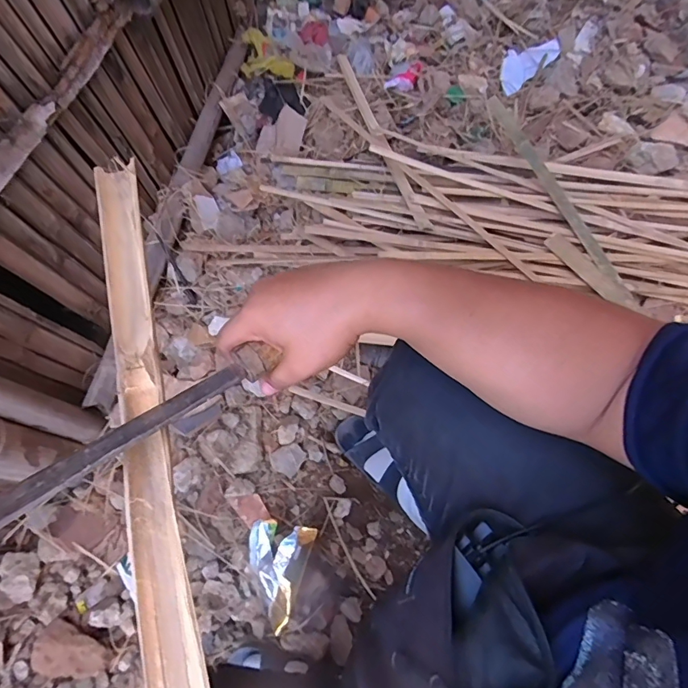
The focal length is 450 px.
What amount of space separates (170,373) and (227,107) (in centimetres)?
63.5

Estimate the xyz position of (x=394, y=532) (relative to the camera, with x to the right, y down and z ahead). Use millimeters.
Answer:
(83, 308, 728)

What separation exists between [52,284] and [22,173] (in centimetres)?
15.7

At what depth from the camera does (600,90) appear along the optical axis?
100.2 centimetres

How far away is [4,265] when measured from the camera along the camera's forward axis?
0.60 metres

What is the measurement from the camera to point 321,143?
101.1cm

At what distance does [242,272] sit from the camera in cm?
85.6

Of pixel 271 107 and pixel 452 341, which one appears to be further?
pixel 271 107

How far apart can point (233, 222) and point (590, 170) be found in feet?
2.42

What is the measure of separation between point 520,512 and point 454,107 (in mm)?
913

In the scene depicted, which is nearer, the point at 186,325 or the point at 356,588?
the point at 356,588

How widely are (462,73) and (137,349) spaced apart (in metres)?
0.99

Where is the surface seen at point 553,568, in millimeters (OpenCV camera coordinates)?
(146, 156, 310)

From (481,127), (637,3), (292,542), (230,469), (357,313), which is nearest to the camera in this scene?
(357,313)

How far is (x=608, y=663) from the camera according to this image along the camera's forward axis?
0.866 ft

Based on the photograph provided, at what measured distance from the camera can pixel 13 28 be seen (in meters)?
0.57

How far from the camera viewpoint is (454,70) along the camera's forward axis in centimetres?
101.5

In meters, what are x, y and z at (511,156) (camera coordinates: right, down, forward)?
(0.346, -0.388, 0.923)

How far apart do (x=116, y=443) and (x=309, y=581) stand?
50.6 cm

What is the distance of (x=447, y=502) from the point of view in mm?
397

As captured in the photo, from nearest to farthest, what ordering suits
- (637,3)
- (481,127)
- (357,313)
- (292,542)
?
(357,313) < (292,542) < (481,127) < (637,3)

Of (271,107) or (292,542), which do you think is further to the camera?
(271,107)

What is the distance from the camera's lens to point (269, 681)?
38.0 cm
